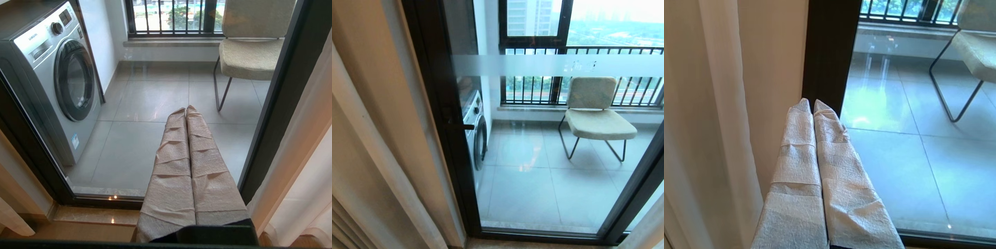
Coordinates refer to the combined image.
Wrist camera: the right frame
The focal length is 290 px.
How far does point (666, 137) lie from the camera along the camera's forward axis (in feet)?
1.701

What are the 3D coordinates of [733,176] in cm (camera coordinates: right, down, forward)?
(-22.6, 12.1, 64.1)

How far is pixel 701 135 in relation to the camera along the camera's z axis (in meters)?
0.600

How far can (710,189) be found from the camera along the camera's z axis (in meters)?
0.715

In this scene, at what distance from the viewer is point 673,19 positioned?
1.403 feet

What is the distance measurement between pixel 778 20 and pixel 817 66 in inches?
6.50

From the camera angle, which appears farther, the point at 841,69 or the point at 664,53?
the point at 841,69

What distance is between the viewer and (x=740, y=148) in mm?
586

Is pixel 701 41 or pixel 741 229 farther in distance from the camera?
pixel 741 229

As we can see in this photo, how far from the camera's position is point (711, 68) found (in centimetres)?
44.7

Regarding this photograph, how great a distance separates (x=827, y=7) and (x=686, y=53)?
0.916ft

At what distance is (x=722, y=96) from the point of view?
48.8 cm

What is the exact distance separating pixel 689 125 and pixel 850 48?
0.381 m

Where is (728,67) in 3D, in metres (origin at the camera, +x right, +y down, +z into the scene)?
(-0.164, -0.092, 0.445)

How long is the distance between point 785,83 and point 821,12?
0.156 meters

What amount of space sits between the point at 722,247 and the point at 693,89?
1.930 feet

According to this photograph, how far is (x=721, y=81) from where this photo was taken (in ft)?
1.523

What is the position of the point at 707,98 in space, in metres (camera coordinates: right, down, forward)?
(-0.242, -0.050, 0.541)

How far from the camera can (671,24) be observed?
433 millimetres

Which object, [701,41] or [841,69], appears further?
[841,69]

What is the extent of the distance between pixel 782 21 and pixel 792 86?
0.447 feet
